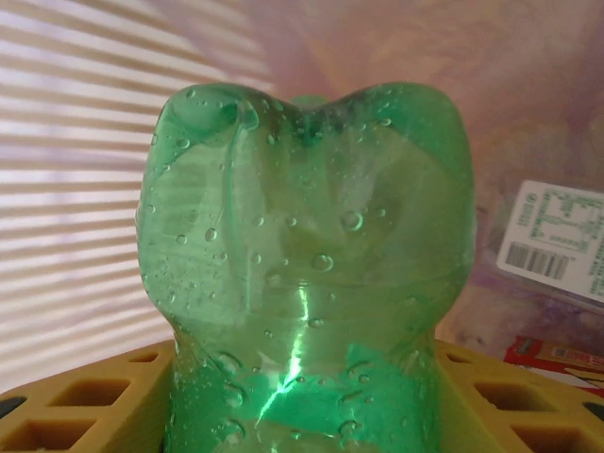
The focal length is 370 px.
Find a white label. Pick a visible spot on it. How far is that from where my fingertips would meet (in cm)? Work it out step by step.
Where the fingertips would meet: pixel (302, 358), depth ~ 9.4 cm
White label: pixel (552, 241), depth ~ 20.1 cm
Forward = object depth - fingertip depth = 20.1 - 9.4 = 10.7 cm
Right of the fingertips ~ 13.7 cm
Down from the fingertips ~ -2.5 cm
Total distance = sqrt(forward**2 + right**2 + down**2) = sqrt(10.7**2 + 13.7**2 + (-2.5)**2) = 17.6 cm
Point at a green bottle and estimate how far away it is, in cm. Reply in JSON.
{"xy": [307, 274], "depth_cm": 6.7}
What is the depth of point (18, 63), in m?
0.222
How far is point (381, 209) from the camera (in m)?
0.072
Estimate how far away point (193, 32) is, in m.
0.275
